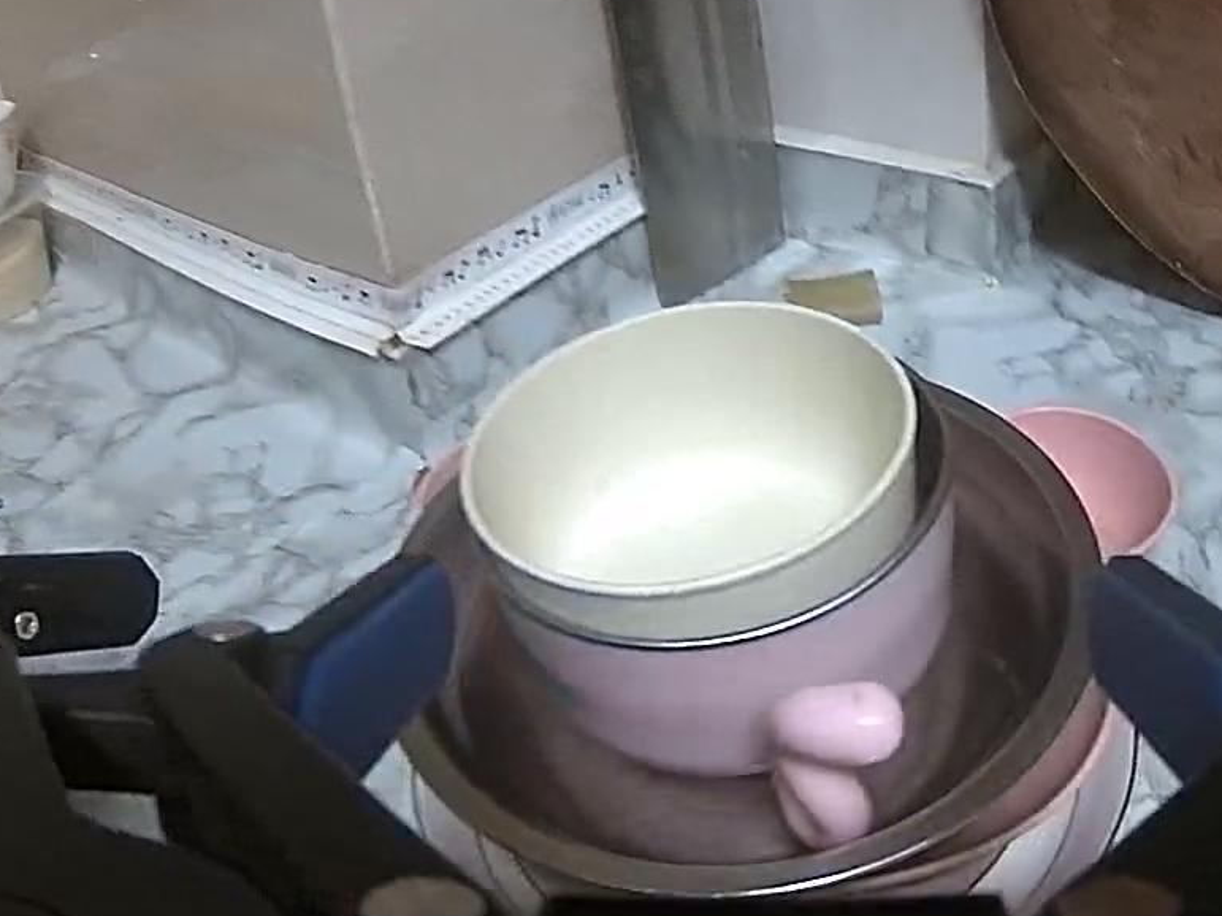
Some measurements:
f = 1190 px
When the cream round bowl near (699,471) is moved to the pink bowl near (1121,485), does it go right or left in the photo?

Right

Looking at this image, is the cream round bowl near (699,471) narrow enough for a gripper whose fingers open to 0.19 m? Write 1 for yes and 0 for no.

1

